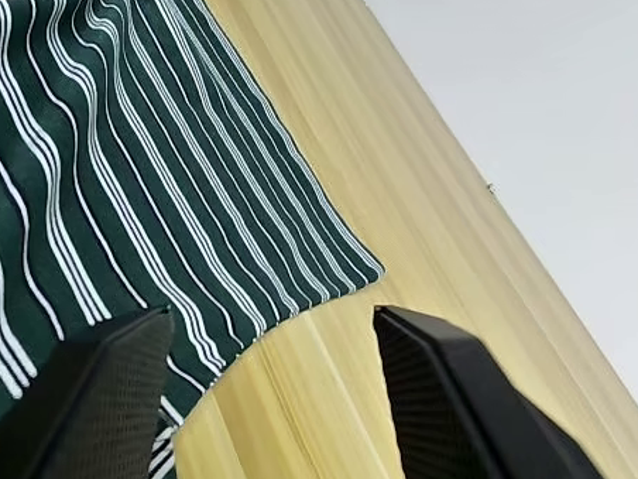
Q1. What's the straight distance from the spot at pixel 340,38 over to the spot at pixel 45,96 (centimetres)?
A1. Estimated: 52.1 cm.

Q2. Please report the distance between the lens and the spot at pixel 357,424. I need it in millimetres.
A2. It's about 223 mm away.

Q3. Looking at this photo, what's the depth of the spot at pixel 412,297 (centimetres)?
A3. Around 35.5 cm.

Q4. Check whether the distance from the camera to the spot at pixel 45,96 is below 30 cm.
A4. yes

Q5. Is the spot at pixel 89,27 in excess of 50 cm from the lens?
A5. no

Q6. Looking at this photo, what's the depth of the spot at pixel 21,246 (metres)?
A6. About 0.147 m.

